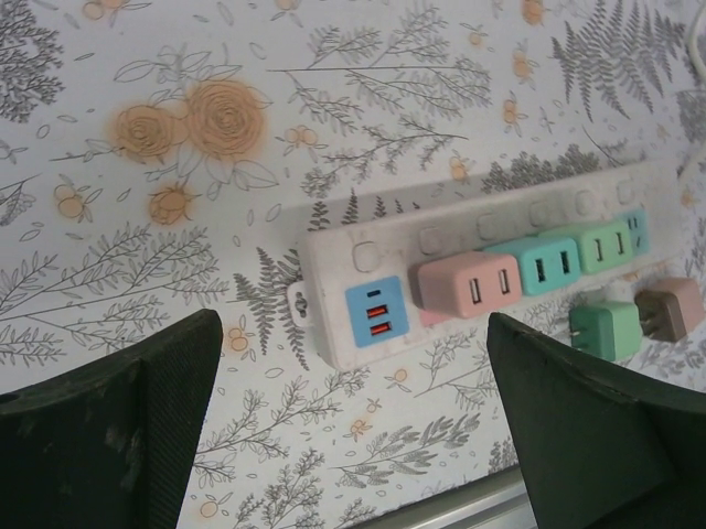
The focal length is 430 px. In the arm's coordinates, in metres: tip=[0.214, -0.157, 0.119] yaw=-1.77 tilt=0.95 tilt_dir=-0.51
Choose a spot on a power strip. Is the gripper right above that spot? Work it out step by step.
Power strip: pixel (351, 256)
Going straight down, the gripper lands at: (279, 301)
Offset right in the image ≈ 0.033 m
Offset up in the image ≈ 0.025 m
Image right, in the arm's axes = (cos(yaw), sin(yaw)) = (cos(-1.77), sin(-1.77)) = (-0.198, -0.980)
Image up, in the arm's axes = (-sin(yaw), cos(yaw)) = (0.980, -0.198)
Move = offset right × image right + offset up × image up = 0.033 × (-0.198, -0.980) + 0.025 × (0.980, -0.198) = (0.018, -0.037) m
Target = tip + move = (0.214, -0.157) + (0.018, -0.037) = (0.232, -0.194) m
Length of the move = √(0.018² + (-0.037)²) = 0.041 m
Lined up (within 0.02 m)? 0.041 ≥ 0.02, so no
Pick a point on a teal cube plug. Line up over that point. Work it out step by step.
Teal cube plug: pixel (607, 331)
Going straight down, the gripper lands at: (279, 301)
Offset right in the image ≈ 0.237 m
Offset up in the image ≈ -0.027 m
Image right, in the arm's axes = (cos(yaw), sin(yaw)) = (cos(-1.77), sin(-1.77)) = (-0.198, -0.980)
Image up, in the arm's axes = (-sin(yaw), cos(yaw)) = (0.980, -0.198)
Move = offset right × image right + offset up × image up = 0.237 × (-0.198, -0.980) + (-0.027) × (0.980, -0.198) = (-0.073, -0.227) m
Target = tip + move = (0.214, -0.157) + (-0.073, -0.227) = (0.141, -0.384) m
Length of the move = √((-0.073)² + (-0.227)²) = 0.238 m
Lined up to begin with (within 0.02 m)? 0.238 ≥ 0.02, so no
